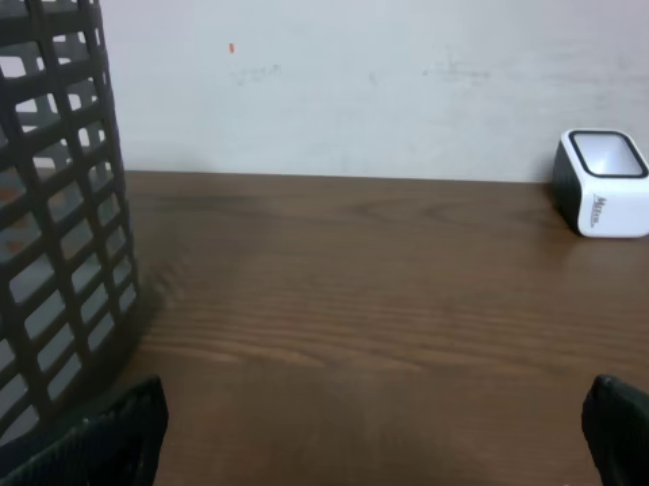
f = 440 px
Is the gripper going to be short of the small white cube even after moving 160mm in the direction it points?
Yes
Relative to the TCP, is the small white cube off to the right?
Yes
